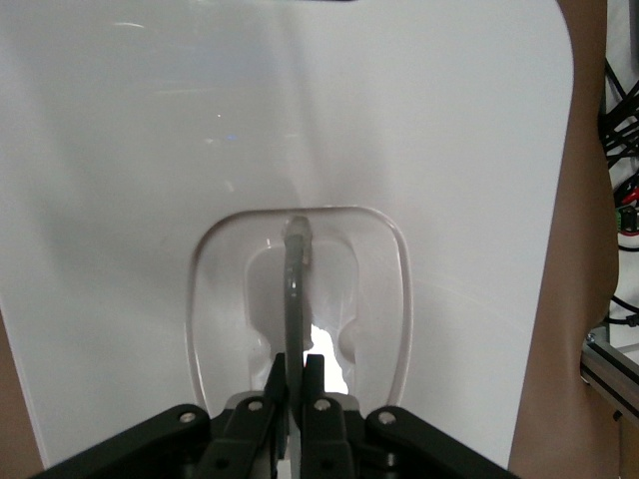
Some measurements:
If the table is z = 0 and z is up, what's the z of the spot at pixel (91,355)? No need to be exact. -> 0 inches
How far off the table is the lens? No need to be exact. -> 6 inches
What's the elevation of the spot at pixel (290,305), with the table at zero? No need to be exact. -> 1 inch
